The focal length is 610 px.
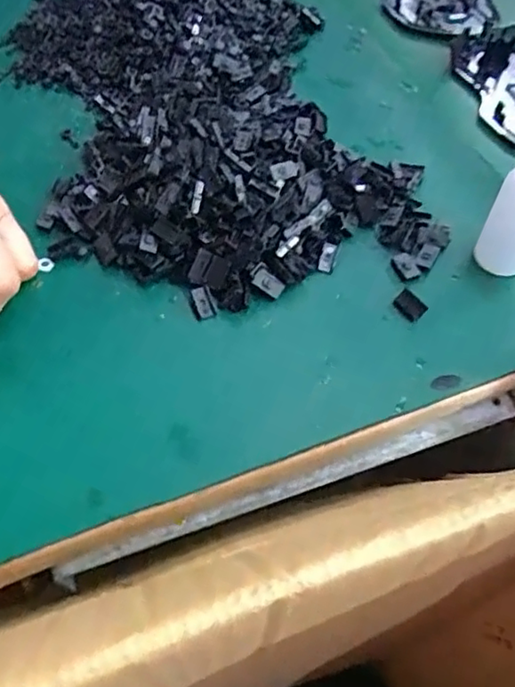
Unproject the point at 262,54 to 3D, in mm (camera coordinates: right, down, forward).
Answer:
(3, -168, 353)

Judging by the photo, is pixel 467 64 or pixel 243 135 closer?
pixel 243 135

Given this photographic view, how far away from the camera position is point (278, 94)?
1.085ft

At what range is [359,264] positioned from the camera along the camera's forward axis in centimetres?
27.6

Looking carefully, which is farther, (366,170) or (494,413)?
(366,170)

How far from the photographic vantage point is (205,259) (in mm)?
263

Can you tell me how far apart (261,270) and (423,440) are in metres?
0.097

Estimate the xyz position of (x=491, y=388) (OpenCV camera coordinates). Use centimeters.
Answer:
(9.5, 1.8, 24.9)

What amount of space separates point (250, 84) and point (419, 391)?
19.7cm

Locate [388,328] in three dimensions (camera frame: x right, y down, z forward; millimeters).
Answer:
(56, -6, 262)

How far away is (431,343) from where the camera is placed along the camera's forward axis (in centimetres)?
25.9

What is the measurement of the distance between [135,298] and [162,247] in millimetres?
25

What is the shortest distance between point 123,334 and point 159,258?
36mm

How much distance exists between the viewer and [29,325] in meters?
0.262

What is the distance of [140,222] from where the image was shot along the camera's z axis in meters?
0.272

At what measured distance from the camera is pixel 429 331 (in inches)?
10.31

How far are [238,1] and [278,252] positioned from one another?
0.627 ft

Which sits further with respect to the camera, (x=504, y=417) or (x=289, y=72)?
(x=289, y=72)

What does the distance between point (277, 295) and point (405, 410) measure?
7.3 centimetres

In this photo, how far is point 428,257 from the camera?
0.907 feet

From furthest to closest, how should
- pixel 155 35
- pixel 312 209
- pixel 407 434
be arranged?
pixel 155 35, pixel 312 209, pixel 407 434

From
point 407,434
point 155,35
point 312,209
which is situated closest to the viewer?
point 407,434

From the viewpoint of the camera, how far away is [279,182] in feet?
0.912
